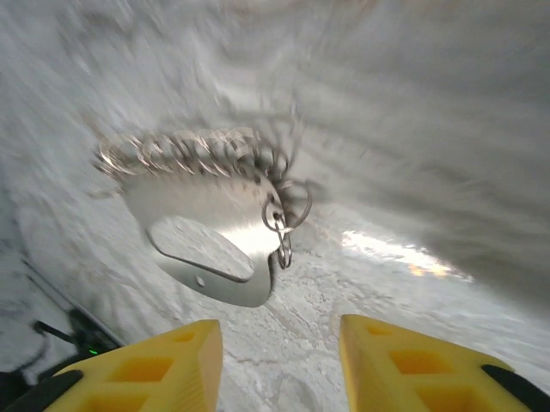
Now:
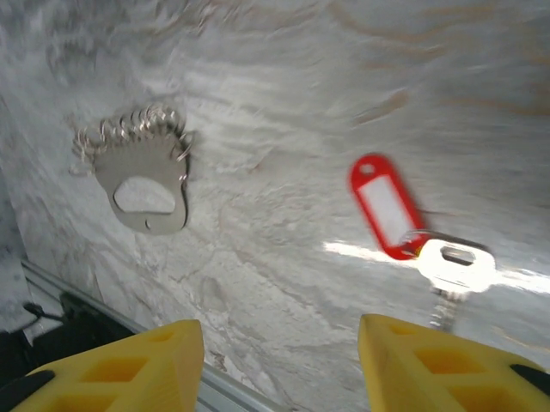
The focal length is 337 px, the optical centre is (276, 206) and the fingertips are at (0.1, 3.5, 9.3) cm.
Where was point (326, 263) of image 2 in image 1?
out of view
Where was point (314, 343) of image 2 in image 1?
out of view
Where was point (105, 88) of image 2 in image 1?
[147, 85]
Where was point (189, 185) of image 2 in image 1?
[283, 255]
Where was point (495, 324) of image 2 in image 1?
out of view
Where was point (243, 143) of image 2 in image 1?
[415, 226]
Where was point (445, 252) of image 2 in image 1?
out of view
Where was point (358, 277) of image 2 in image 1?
out of view
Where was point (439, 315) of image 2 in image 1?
out of view
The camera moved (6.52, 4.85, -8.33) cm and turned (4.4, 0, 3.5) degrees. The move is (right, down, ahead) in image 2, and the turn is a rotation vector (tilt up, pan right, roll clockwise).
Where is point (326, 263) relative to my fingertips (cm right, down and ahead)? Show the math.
Same point in image 1: out of view, so can't triangulate
Estimated depth ≈ 17.8 cm
Right of the camera = (x − centre x) × depth ÷ focal length = (326 − 276) × 17.8 ÷ 337 = 2.6 cm
Down from the camera = (y − centre y) × depth ÷ focal length = (263 − 206) × 17.8 ÷ 337 = 3.0 cm
Offset = (right, down, depth) − fingertips = (2.6, 3.0, 17.8) − (0.1, 3.5, 9.3) = (2.5, -0.5, 8.5) cm
Between the fingers? no
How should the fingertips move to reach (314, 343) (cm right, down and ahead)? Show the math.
Same point in image 1: out of view, so can't triangulate
Estimated depth ≈ 19.9 cm
Right of the camera = (x − centre x) × depth ÷ focal length = (314 − 276) × 19.9 ÷ 337 = 2.2 cm
Down from the camera = (y − centre y) × depth ÷ focal length = (343 − 206) × 19.9 ÷ 337 = 8.1 cm
Offset = (right, down, depth) − fingertips = (2.2, 8.1, 19.9) − (0.1, 3.5, 9.3) = (2.1, 4.6, 10.6) cm
Between the fingers? no
